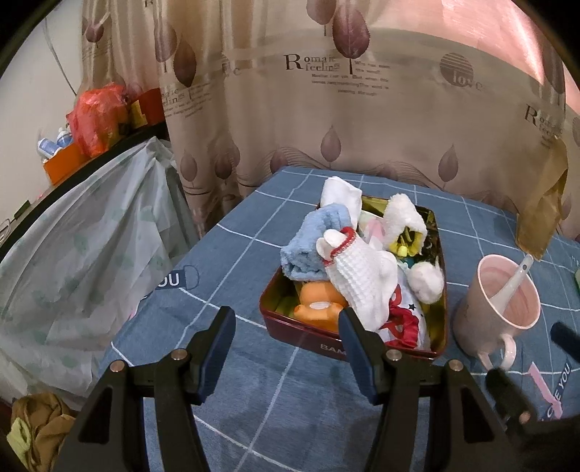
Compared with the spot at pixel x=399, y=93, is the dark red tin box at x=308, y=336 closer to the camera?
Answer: yes
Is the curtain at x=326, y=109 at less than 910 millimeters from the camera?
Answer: yes
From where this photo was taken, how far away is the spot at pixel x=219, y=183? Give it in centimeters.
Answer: 68.5
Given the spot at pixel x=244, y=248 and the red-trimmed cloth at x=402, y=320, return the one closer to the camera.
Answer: red-trimmed cloth at x=402, y=320
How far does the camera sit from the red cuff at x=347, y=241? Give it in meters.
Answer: 0.166
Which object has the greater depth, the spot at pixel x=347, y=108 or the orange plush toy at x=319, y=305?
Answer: spot at pixel x=347, y=108
